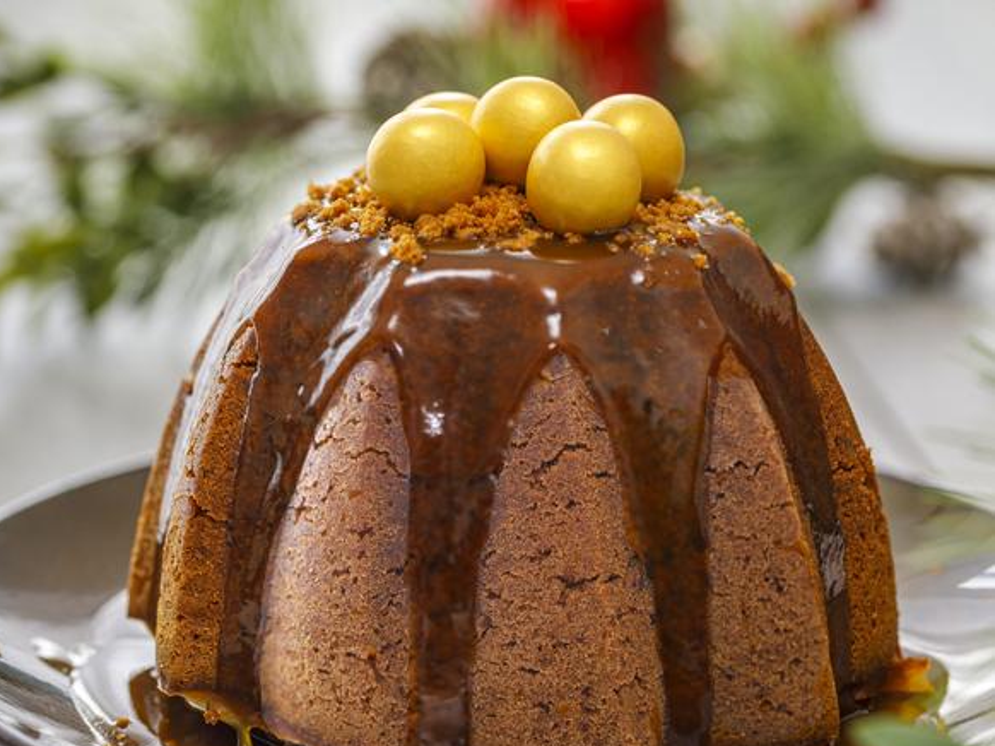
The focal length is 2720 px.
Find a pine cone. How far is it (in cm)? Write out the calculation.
Position in the image: (924, 242)
Endpoints: (877, 257), (973, 226)
Apparent span = sqrt((973 - 877)^2 + (257 - 226)^2) = 101 px
Actual span ≈ 3.7 cm
Distance from the camera = focal length * actual span / apparent span = 2720 * 3.7 / 101 = 99.6 cm
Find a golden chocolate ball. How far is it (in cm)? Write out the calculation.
Position in the image: (424, 163)
Endpoints: (366, 175), (481, 151)
Apparent span = sqrt((481 - 366)^2 + (175 - 151)^2) = 117 px
Actual span ≈ 2.3 cm
Distance from the camera = focal length * actual span / apparent span = 2720 * 2.3 / 117 = 53.5 cm
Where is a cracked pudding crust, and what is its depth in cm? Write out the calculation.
Position in the image: (520, 509)
Endpoints: (151, 488), (884, 534)
Apparent span = sqrt((884 - 151)^2 + (534 - 488)^2) = 734 px
Actual span ≈ 14.4 cm
Distance from the camera = focal length * actual span / apparent span = 2720 * 14.4 / 734 = 53.4 cm
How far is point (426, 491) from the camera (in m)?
0.525
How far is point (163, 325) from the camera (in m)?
0.954
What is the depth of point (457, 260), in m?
0.531
